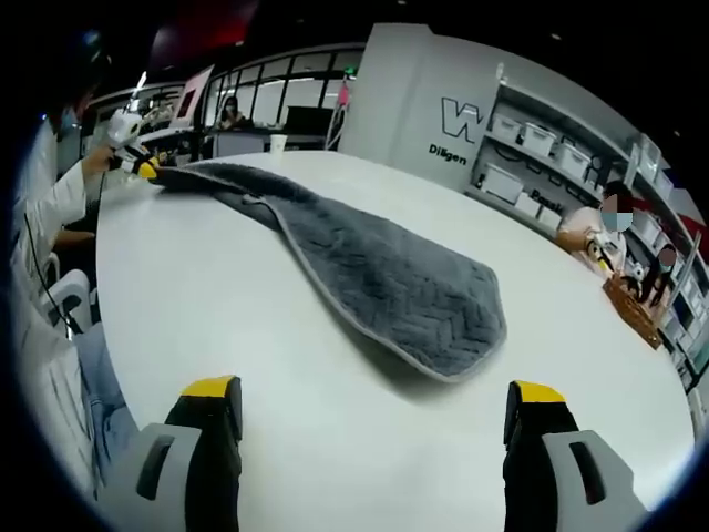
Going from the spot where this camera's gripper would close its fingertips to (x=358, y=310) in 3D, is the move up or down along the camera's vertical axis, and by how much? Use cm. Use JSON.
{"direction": "up", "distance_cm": 2.4}

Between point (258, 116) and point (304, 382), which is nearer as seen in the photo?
point (304, 382)

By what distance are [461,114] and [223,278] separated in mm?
2868

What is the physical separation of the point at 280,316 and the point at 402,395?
11.9 cm

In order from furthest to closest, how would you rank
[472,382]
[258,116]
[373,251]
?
[258,116] > [373,251] > [472,382]

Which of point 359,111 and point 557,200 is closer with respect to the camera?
point 557,200

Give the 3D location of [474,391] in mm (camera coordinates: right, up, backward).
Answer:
(93, -99, -168)

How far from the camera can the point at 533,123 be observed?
5.380 ft

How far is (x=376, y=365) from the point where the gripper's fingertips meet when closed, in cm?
4.9

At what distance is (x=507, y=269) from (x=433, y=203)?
346mm

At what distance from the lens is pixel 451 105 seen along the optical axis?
2.040 m

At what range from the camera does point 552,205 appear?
76.66 inches

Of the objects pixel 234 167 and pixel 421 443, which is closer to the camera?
pixel 421 443

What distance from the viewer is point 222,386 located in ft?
0.269

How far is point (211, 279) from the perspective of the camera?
0.201 m

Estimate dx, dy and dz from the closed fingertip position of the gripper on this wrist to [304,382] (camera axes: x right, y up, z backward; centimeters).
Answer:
(-5.5, -1.9, -2.0)

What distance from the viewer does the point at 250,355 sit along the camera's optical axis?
15.2 cm

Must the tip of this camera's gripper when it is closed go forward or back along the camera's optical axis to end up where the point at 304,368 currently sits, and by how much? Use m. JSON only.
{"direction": "forward", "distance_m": 0.029}

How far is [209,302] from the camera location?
0.179 metres

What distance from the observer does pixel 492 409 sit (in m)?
0.154

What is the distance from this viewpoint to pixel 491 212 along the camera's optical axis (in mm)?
860

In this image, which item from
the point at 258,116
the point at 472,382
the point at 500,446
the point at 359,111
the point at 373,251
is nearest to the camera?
the point at 500,446

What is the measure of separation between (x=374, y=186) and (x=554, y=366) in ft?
2.024

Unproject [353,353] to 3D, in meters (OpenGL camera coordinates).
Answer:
(-0.010, -0.061, -0.180)

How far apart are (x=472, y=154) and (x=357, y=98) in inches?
61.51

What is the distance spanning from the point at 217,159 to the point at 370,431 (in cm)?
94.0

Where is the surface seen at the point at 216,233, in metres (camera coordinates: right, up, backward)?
(-0.205, 0.058, -0.271)
